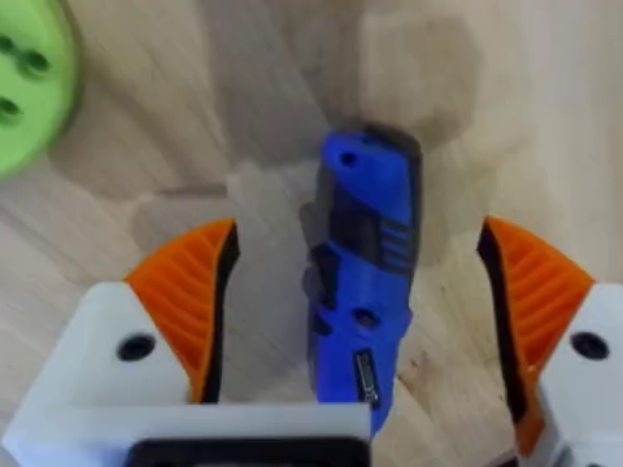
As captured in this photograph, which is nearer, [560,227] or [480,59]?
[480,59]

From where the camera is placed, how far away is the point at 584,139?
0.825 ft

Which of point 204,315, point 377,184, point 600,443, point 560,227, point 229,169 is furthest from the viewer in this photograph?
point 560,227

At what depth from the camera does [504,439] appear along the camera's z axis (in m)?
0.405

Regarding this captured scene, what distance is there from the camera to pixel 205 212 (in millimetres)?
228

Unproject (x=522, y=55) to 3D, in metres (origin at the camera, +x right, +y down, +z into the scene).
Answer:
(0.100, -0.084, 0.215)

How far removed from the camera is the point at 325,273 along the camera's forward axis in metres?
0.223

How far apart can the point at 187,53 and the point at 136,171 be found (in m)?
0.056

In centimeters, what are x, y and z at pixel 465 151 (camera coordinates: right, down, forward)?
(8.0, -4.3, 23.9)

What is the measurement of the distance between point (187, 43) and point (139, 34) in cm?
1.7

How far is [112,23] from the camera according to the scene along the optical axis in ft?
0.578

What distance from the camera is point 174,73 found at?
0.190 meters

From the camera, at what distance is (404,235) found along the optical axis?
0.685 ft

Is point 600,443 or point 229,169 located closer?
point 600,443

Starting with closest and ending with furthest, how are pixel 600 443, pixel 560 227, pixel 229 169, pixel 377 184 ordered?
1. pixel 600 443
2. pixel 377 184
3. pixel 229 169
4. pixel 560 227

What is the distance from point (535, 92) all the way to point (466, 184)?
0.057m

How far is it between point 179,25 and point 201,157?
5.5cm

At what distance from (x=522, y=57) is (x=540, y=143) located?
0.052 m

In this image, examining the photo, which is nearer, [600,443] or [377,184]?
[600,443]

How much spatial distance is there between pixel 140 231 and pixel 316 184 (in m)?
0.084

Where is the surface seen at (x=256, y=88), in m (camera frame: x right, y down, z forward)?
(-0.023, -0.061, 0.200)

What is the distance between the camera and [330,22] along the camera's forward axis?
0.190 m

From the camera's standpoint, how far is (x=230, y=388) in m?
0.295
